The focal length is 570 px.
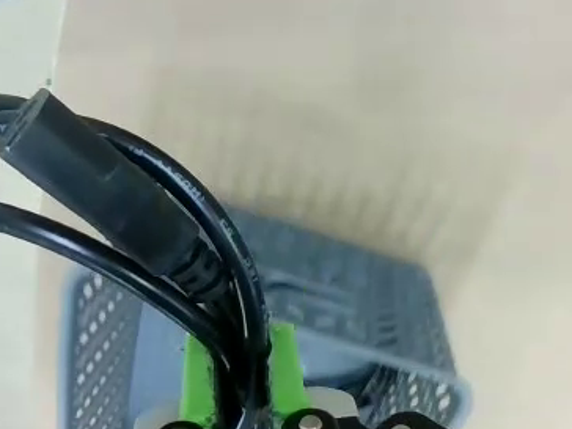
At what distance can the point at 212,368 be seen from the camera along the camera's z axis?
0.130 meters

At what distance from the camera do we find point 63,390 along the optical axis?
31.5cm

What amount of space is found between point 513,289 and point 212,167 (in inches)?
8.91

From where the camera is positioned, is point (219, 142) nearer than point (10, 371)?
Yes

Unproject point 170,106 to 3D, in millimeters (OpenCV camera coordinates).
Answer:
(-75, -71, 363)

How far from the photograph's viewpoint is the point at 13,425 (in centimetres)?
195.6

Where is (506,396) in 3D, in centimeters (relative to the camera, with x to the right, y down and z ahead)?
(18.0, 14.6, 42.2)

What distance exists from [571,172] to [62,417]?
14.31 inches

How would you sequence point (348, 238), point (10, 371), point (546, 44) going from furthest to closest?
point (10, 371), point (348, 238), point (546, 44)

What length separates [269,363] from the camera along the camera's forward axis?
0.435 feet

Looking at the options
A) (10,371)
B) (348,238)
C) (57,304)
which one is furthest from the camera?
(10,371)

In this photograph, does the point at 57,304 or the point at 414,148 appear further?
the point at 57,304

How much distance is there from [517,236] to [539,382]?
0.135 m

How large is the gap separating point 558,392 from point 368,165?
249mm

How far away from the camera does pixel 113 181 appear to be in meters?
0.113

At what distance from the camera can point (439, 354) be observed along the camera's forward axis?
0.287 m

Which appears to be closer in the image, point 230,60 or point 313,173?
point 230,60

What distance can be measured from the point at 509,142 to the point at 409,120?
6.6 centimetres

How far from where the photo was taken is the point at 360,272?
1.142 feet

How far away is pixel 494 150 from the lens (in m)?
0.342

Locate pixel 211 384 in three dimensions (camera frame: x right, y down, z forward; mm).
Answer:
(-17, 39, 126)

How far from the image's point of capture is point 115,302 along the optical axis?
0.369 m

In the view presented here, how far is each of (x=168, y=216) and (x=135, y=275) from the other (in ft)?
0.049
